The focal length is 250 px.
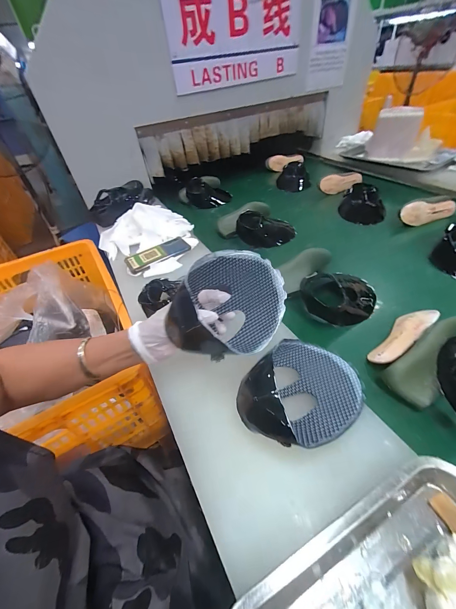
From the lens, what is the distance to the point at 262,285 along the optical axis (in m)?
0.384

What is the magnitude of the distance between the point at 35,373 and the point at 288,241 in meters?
0.653

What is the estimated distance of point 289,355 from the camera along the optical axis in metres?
0.390

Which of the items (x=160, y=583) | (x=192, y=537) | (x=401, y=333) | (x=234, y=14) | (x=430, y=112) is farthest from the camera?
(x=430, y=112)

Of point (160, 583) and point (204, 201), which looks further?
point (204, 201)

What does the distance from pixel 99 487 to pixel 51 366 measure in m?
0.178

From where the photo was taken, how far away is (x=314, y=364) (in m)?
0.389

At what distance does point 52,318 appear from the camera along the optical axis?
1.934ft

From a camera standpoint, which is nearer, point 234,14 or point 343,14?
point 234,14

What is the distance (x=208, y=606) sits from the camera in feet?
0.972

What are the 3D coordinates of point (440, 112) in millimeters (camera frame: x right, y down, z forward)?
(1170, -1055, 1381)

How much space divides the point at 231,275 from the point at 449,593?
35.7cm

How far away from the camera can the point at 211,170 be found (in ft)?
3.553

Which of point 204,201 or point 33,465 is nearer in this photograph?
point 33,465

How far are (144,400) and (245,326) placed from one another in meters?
0.298

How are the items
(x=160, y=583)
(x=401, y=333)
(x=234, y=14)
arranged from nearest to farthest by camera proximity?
1. (x=160, y=583)
2. (x=401, y=333)
3. (x=234, y=14)

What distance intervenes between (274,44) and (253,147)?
0.308 m

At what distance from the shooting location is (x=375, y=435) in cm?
31.3

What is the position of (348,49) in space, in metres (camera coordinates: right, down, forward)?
(0.430, -0.912, 0.898)

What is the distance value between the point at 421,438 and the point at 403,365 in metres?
0.103

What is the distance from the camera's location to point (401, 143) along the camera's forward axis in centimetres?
90.3

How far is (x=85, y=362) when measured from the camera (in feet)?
1.079

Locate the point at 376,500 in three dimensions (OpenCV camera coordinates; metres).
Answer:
(0.150, 0.198, 0.254)
